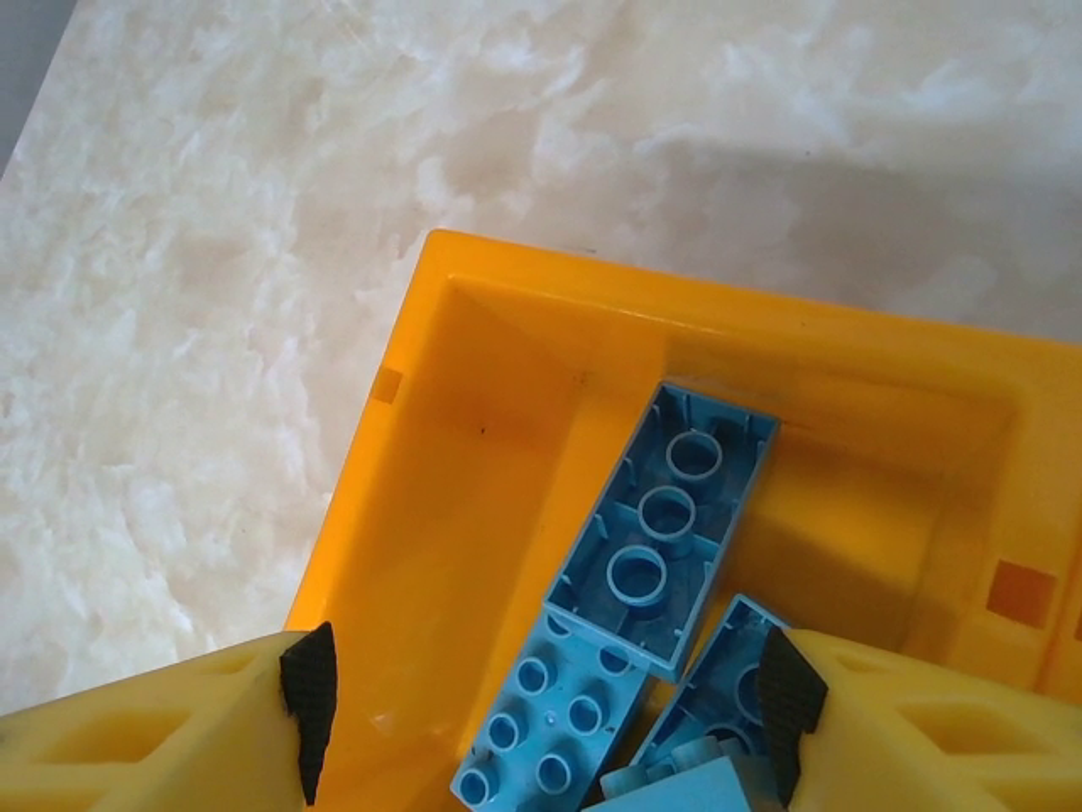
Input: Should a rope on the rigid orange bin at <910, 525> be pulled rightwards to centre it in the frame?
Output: No
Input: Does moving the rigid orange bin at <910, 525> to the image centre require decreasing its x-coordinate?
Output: Yes
